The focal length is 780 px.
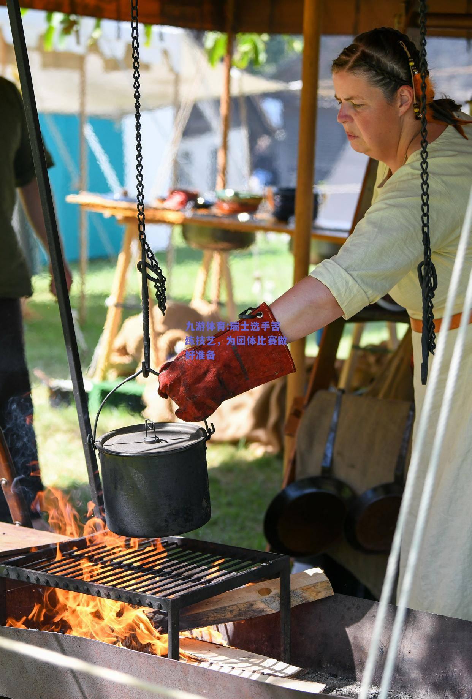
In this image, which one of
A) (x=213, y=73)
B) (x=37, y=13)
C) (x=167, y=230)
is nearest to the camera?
(x=37, y=13)

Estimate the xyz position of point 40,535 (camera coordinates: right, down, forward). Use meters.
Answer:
(-0.57, 0.55, 2.28)

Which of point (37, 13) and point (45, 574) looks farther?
point (37, 13)

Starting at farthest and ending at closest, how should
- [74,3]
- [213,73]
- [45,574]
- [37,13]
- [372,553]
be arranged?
[213,73]
[37,13]
[74,3]
[372,553]
[45,574]

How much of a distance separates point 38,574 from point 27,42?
671 cm

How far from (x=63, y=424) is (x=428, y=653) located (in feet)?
11.6

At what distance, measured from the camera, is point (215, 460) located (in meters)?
4.83

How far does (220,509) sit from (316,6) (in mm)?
2480

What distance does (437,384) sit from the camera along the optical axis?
2076 millimetres

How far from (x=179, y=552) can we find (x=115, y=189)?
6.89m

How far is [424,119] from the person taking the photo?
1665 mm

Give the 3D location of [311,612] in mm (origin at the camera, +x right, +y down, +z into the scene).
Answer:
(197, 684, 2027)

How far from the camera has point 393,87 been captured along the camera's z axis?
1839mm

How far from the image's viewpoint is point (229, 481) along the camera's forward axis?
177 inches

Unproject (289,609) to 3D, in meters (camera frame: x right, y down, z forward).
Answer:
(0.13, 0.65, 1.94)

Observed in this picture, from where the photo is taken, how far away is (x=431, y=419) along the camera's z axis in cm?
213

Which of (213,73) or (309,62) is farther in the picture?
(213,73)

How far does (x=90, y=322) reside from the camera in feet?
23.6

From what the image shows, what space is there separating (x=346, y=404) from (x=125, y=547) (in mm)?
1362

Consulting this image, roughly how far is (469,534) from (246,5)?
12.6 feet

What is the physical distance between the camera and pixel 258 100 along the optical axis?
611 inches

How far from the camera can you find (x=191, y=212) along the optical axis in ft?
17.0

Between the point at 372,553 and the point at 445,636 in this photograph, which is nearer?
the point at 445,636
